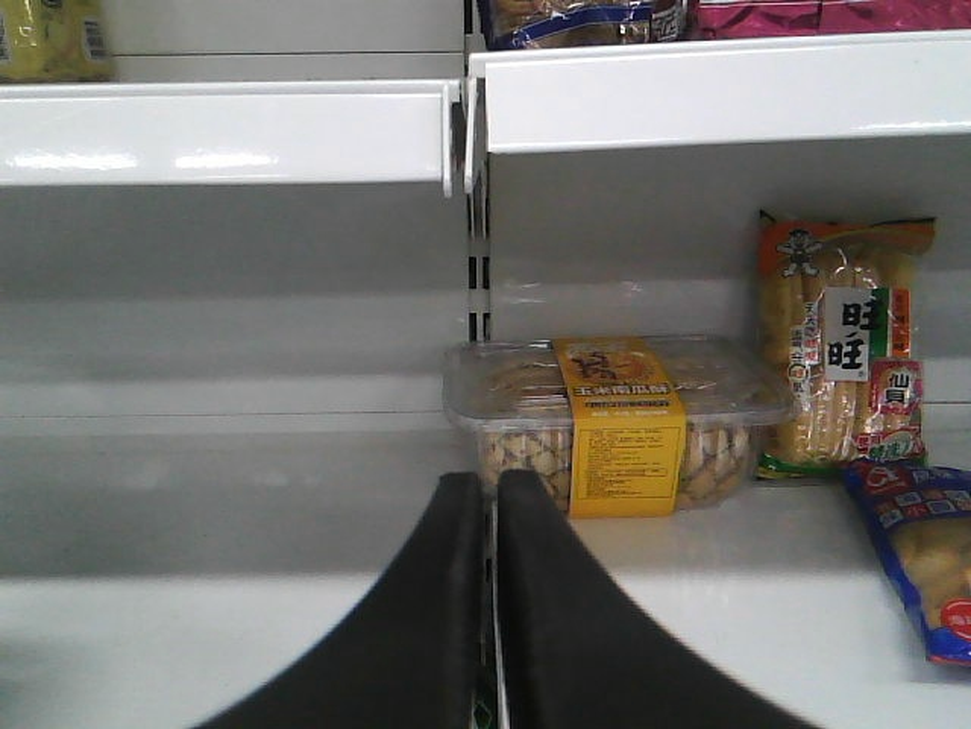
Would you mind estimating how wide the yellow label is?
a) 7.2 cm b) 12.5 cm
a) 7.2 cm
